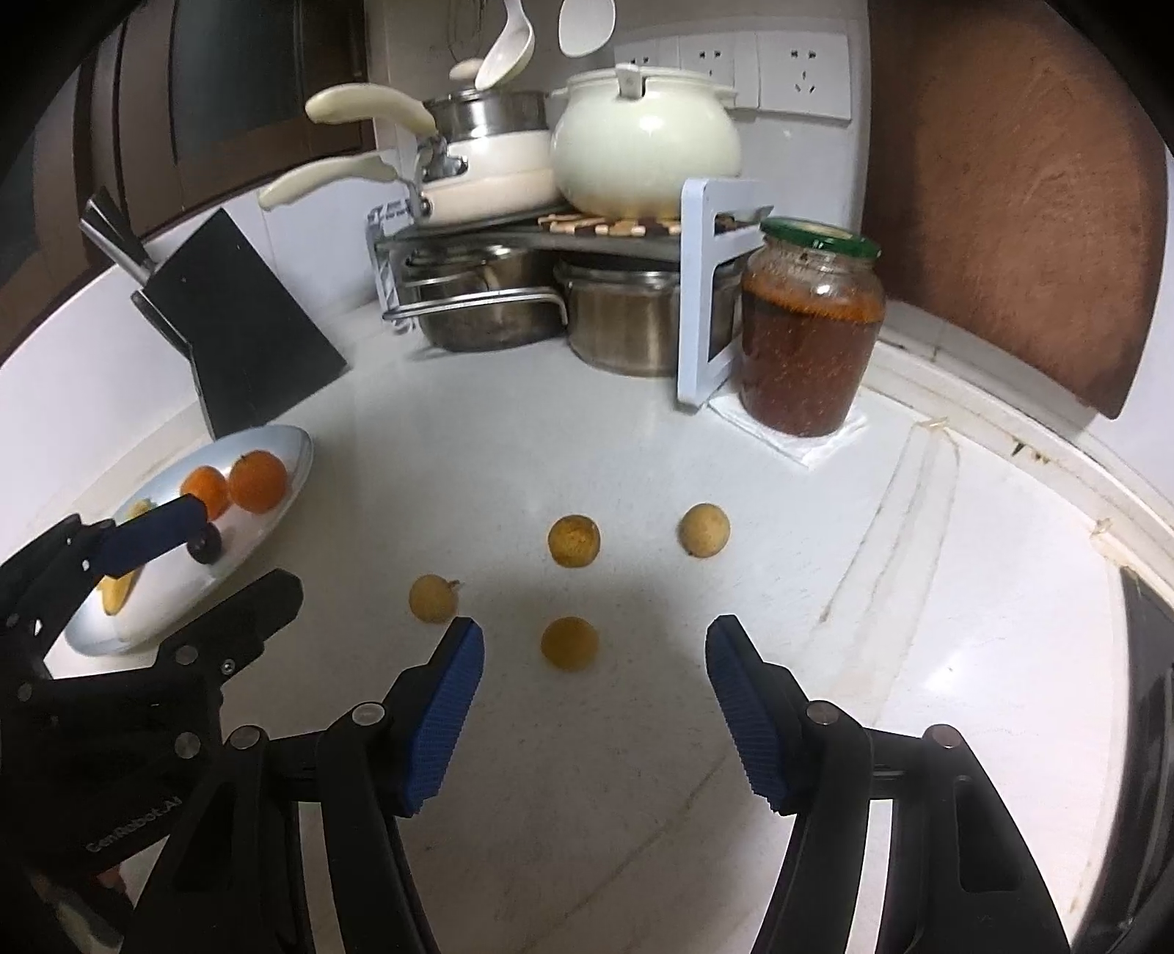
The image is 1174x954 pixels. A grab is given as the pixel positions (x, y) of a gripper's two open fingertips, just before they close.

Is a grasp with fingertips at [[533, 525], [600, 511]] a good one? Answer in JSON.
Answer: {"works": false, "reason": "misses"}

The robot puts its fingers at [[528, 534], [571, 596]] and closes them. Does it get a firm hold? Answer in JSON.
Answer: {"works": false, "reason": "slips"}

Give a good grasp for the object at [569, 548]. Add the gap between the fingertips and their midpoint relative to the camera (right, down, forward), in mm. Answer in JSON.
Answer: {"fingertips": [[538, 556], [610, 542]], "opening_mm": 38, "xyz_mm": [-10, 24, 234]}

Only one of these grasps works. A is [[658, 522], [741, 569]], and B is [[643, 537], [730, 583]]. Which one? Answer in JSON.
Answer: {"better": "A", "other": "slips"}

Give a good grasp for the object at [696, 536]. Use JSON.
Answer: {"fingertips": [[640, 540], [765, 541]]}

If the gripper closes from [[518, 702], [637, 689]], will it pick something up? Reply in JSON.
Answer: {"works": false, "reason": "misses"}

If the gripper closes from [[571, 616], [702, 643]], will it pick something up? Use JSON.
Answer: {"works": false, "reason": "slips"}

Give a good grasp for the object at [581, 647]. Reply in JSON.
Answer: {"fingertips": [[524, 649], [623, 652]]}

